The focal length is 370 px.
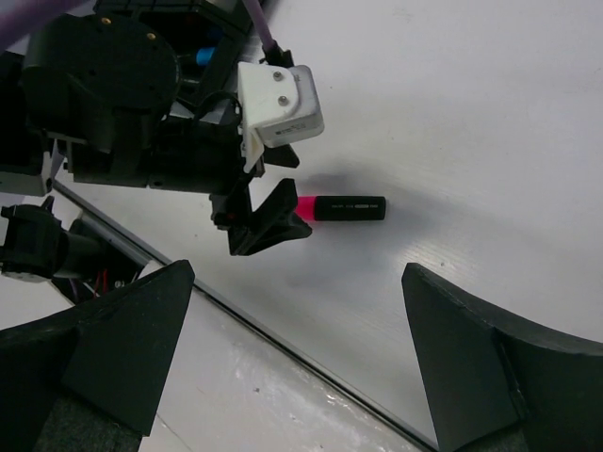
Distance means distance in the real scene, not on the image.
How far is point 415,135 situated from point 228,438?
365 millimetres

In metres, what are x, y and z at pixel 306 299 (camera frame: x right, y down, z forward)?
(-0.003, 0.079, 0.381)

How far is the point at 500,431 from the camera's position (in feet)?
0.24

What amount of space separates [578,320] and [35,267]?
554mm

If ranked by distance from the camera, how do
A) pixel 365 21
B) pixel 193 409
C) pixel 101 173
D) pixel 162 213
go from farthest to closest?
pixel 162 213, pixel 365 21, pixel 193 409, pixel 101 173

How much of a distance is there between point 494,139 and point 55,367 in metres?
0.36

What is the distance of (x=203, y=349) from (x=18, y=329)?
0.36 m

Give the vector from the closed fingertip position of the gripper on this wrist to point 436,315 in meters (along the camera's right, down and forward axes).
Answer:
(0.043, 0.008, -0.040)

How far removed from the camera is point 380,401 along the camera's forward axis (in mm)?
323

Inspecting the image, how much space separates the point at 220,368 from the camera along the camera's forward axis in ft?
1.32

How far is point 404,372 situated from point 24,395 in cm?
30.5

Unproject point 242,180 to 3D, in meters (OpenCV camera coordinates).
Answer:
(-0.050, -0.032, 0.274)

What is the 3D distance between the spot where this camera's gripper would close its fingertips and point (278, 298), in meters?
0.26

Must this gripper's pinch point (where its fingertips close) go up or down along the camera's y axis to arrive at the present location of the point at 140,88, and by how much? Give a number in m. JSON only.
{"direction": "up", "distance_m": 0.088}

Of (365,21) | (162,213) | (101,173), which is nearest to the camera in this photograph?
(101,173)

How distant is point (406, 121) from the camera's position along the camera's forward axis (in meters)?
0.38

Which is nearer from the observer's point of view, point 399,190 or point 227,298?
point 399,190

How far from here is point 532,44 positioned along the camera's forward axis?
342 millimetres

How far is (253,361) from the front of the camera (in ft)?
1.27

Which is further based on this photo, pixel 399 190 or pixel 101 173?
pixel 399 190

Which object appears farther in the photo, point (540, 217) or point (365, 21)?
point (365, 21)

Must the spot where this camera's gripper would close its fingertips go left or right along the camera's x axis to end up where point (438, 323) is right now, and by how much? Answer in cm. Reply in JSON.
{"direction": "right", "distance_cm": 4.3}

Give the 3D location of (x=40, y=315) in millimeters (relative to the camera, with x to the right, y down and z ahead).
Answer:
(-435, 150, 592)

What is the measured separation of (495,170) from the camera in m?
0.33

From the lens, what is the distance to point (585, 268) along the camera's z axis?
0.915ft

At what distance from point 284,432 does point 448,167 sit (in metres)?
0.30

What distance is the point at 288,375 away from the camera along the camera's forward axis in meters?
0.36
